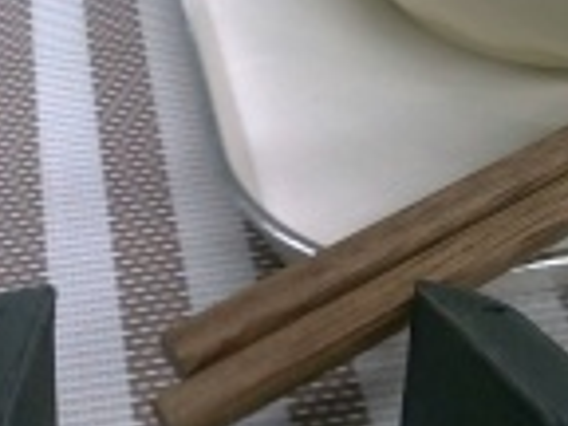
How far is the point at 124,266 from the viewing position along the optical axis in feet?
0.46

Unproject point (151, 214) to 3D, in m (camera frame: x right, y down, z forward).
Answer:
(-0.023, 0.000, 0.148)

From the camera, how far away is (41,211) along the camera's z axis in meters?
0.15

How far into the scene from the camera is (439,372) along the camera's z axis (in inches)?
3.52

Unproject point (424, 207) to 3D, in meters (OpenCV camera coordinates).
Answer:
(0.016, 0.000, 0.108)

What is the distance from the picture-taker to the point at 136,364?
0.13 meters

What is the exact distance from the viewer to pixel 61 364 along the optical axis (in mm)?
128

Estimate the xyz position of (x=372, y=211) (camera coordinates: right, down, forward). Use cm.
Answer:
(1.4, 0.0, 14.8)

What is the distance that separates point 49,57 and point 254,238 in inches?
2.46

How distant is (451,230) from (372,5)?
0.08m

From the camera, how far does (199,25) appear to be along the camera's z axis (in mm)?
165

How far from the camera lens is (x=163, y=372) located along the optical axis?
12.8 cm

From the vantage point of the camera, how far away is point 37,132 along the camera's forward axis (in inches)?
6.29

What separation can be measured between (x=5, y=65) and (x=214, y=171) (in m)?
0.05

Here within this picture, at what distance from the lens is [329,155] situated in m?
0.15

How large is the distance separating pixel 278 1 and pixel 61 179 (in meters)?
0.06
